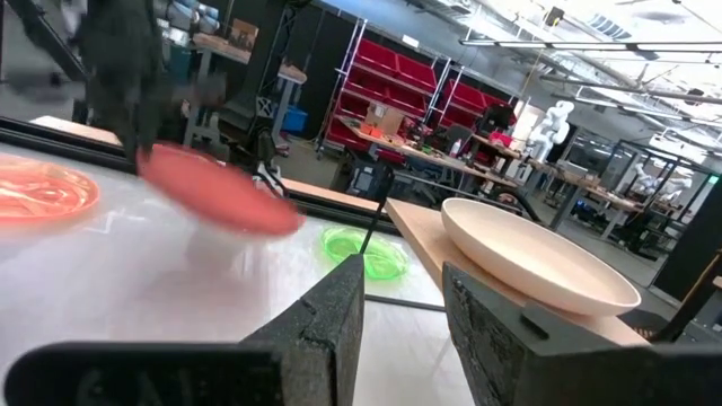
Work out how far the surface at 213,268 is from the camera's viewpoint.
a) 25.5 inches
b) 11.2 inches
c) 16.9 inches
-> c) 16.9 inches
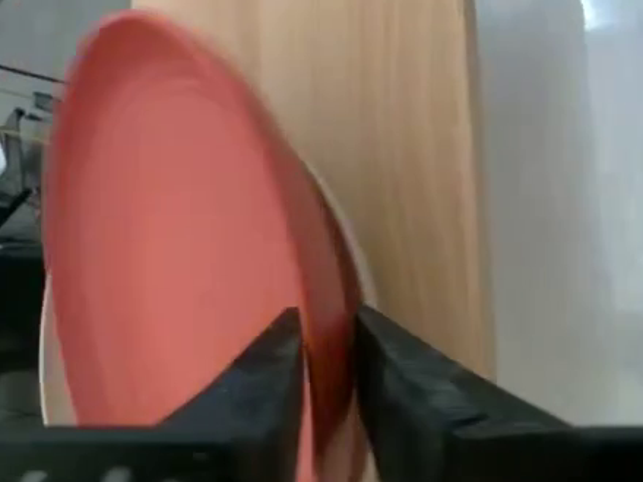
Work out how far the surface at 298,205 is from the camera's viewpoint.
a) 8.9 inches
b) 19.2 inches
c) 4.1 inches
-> c) 4.1 inches
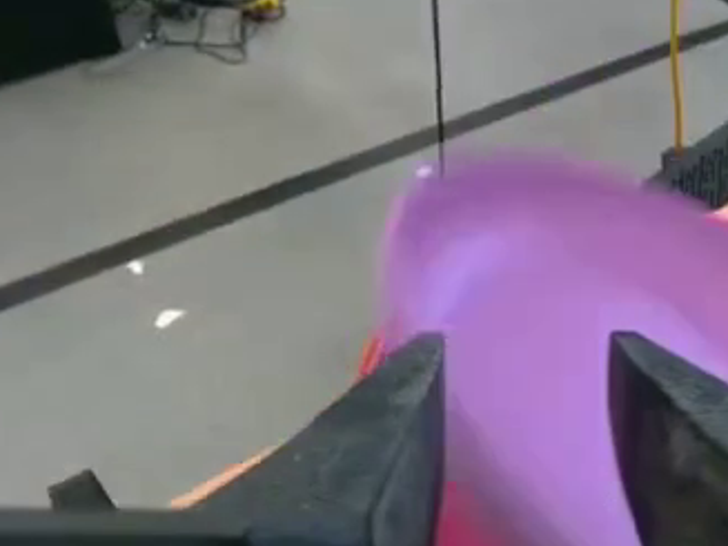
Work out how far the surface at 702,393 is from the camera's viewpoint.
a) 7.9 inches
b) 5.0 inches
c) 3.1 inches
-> c) 3.1 inches
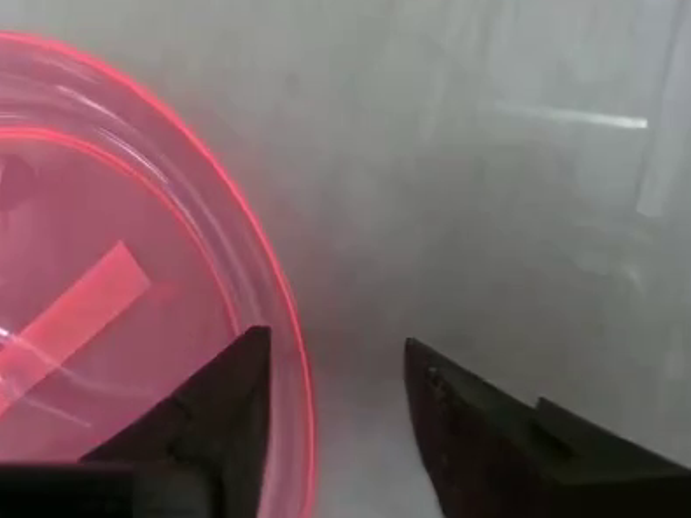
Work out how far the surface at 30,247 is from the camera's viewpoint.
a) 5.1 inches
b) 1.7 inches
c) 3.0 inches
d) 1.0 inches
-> a) 5.1 inches
